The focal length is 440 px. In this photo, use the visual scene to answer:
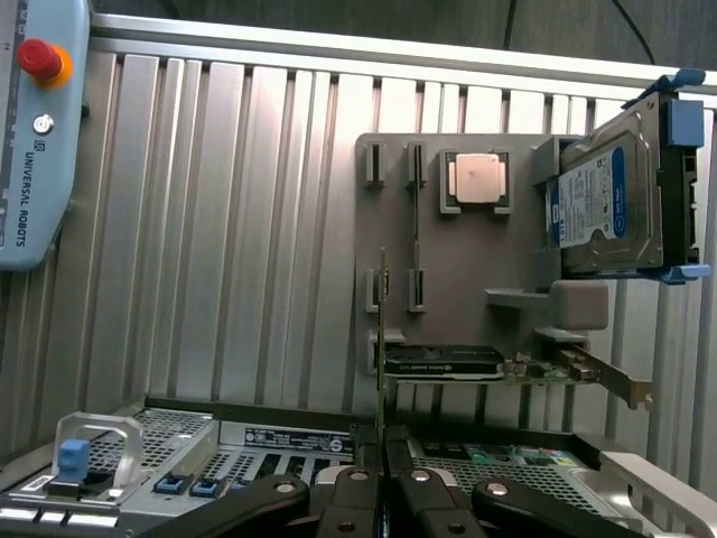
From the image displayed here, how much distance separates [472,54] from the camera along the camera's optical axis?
1.341ft

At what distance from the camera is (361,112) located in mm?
405

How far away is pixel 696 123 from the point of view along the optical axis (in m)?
0.25

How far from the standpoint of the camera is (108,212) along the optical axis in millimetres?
396

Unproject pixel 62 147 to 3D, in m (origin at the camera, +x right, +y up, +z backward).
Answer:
(-0.247, 0.106, -0.365)

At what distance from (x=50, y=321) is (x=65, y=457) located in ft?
0.67

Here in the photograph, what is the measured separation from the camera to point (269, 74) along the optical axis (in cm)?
40.4

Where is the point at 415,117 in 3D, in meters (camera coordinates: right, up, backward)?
(0.053, 0.145, -0.407)

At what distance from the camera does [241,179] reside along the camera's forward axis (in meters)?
0.40

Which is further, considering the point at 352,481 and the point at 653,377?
the point at 653,377

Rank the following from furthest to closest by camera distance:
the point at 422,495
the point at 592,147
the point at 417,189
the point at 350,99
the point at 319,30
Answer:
the point at 319,30
the point at 350,99
the point at 417,189
the point at 592,147
the point at 422,495

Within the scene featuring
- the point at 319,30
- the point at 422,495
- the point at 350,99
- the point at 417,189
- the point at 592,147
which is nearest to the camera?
the point at 422,495

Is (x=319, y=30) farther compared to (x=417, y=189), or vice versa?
(x=319, y=30)

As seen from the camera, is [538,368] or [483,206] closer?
[538,368]

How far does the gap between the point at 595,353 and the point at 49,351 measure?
0.49 metres

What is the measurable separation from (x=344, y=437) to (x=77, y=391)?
24.0 centimetres

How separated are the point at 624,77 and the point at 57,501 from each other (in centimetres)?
54.0

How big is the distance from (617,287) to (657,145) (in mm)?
185

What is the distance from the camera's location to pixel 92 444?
0.912 ft

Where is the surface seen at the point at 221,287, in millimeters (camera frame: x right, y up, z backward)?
(-122, -12, -395)

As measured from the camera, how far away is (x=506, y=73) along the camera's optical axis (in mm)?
414

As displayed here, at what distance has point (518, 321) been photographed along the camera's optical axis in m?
0.40

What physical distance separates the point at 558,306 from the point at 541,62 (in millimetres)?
268
